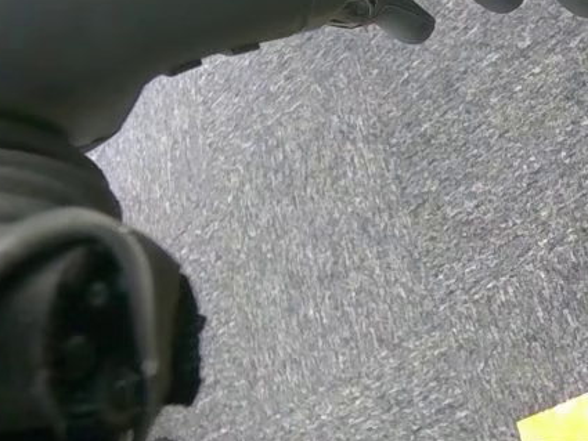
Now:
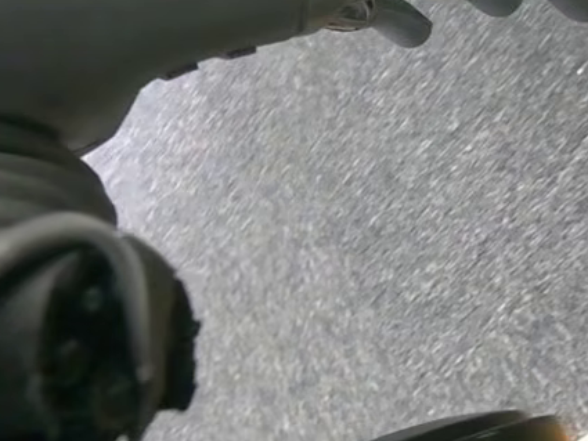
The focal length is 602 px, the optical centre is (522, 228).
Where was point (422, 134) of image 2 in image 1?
[490, 46]
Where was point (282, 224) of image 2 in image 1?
[333, 113]
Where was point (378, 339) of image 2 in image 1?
[412, 248]
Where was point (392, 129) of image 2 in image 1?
[459, 34]
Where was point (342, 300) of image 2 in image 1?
[382, 202]
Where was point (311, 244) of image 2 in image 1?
[359, 138]
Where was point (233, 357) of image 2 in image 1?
[267, 235]
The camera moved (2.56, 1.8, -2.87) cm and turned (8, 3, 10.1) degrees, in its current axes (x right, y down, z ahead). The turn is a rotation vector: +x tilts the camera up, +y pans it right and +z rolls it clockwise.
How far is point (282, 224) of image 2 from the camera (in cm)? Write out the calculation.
In image 1: (333, 113)
Lens distortion: small
Corrected for the turn = (333, 113) rotated by (-8, -3, -10.1) degrees = (290, 234)
Parallax in y = 234 - 224 = 10 px
Pixels from centre = 234 - 228 = 6 px
Depth = (focal length × move down - pixels from centre × move ahead) / parallax = (602 × 1.8 - 6 × (-2.87)) / 10 = (1083.6 - (-17.22)) / 10 = 1100.82 / 10 = 110.1 cm
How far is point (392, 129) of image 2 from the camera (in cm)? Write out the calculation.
In image 1: (459, 34)
Lens distortion: small
Corrected for the turn = (459, 34) rotated by (-8, -3, -10.1) degrees = (405, 138)
Parallax in x = 405 - 392 = 13 px
Pixels from centre = 405 - 522 = -117 px
Depth = (focal length × move right - pixels from centre × move ahead) / parallax = (602 × 2.56 - (-117) × (-2.87)) / 13 = (1541.12 - 335.79) / 13 = 1205.33 / 13 = 92.7 cm
